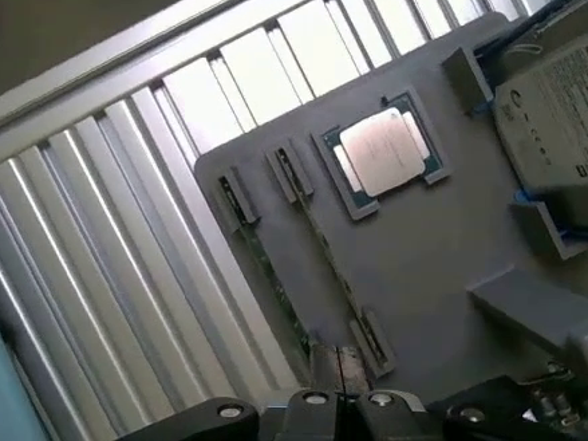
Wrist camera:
Of the ram at <272, 278> and the spot at <512, 66>, the more distant from the viewpoint is the ram at <272, 278>.
The camera depth at the CPU at <382, 149> is 301 millimetres.
The depth of the grey tray at <441, 275> is 317 millimetres.
Between the spot at <235, 413> and the spot at <350, 15>, the greater distance from the camera belongs to the spot at <350, 15>.
In this image, the depth of the spot at <197, 38> is roughly 324 millimetres.
